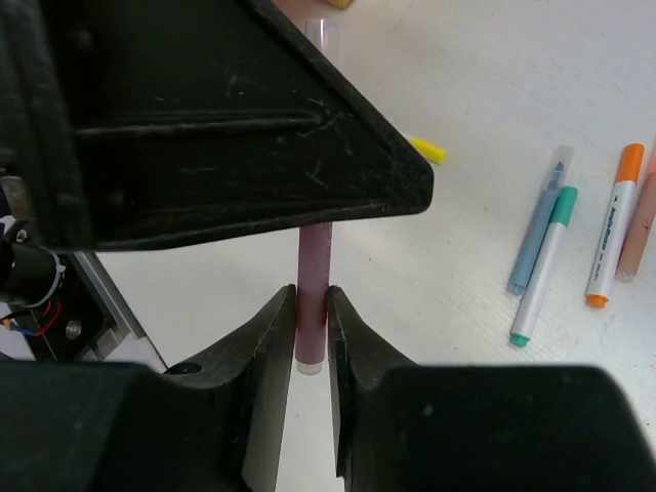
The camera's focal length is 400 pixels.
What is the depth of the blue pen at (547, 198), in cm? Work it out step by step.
True size ~ 12.3 cm
Edge pixels: (514, 293), (566, 145)
Size in the image = sqrt((566 - 514)**2 + (293 - 145)**2) = 157 px
Distance = focal length * true size / size in the image = 400 * 12.3 / 157 = 31.3 cm
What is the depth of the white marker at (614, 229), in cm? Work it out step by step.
True size ~ 12.3 cm
Edge pixels: (594, 307), (637, 143)
Size in the image = sqrt((637 - 594)**2 + (307 - 143)**2) = 170 px
Distance = focal length * true size / size in the image = 400 * 12.3 / 170 = 28.9 cm
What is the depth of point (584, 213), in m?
0.294
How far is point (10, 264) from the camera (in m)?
0.376
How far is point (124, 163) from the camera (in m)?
0.085
